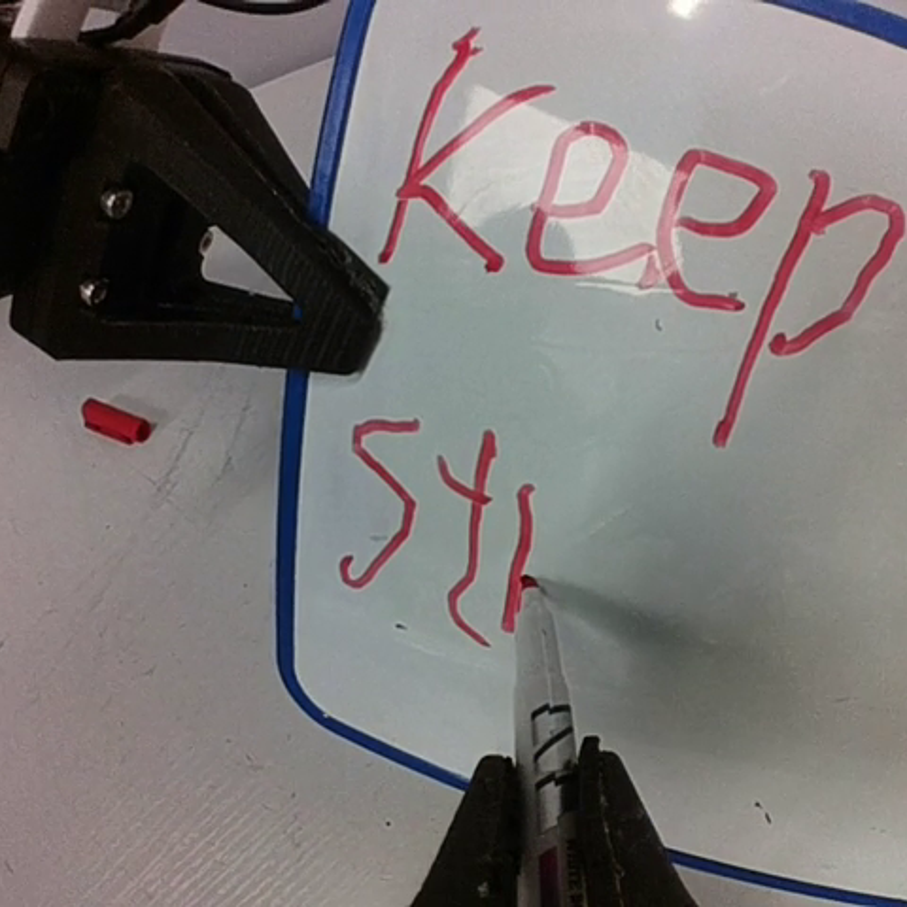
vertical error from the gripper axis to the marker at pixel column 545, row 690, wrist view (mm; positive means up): 3
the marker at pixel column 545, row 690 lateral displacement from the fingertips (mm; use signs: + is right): -2
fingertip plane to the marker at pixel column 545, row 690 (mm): 18
